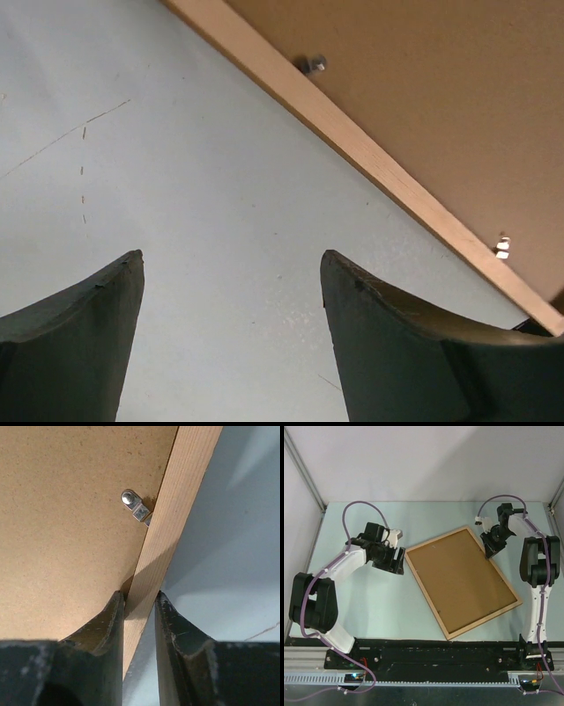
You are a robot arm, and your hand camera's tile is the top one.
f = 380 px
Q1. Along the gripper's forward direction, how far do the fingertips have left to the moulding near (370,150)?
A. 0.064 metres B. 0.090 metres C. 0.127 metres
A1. B

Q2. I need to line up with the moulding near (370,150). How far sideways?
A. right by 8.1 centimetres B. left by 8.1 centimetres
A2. A

